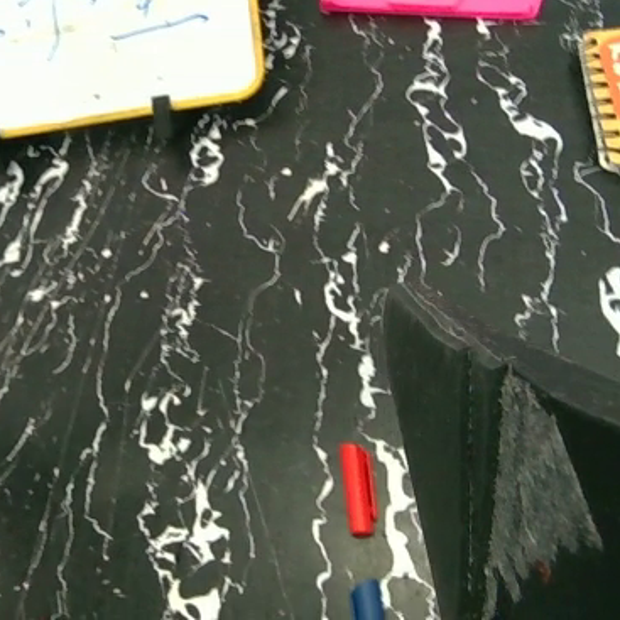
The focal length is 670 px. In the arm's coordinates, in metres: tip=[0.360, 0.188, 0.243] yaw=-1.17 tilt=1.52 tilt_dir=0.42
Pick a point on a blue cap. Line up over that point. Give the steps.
Blue cap: at (365, 595)
Going straight down, the gripper lands at: (353, 510)
Error right in the image ≈ 0.000 m
Error up in the image ≈ -0.036 m
Image right, in the arm's axes = (cos(yaw), sin(yaw)) = (cos(-1.17), sin(-1.17)) = (0.390, -0.921)
Image up, in the arm's axes = (-sin(yaw), cos(yaw)) = (0.921, 0.390)
Move = error right × image right + error up × image up = 0.000 × (0.390, -0.921) + (-0.036) × (0.921, 0.390) = (-0.033, -0.014) m
New position = tip + move = (0.360, 0.188) + (-0.033, -0.014) = (0.327, 0.174) m
Distance to move = √((-0.033)² + (-0.014)²) = 0.036 m
Lined up to begin with (within 0.02 m)? 0.036 ≥ 0.02, so no
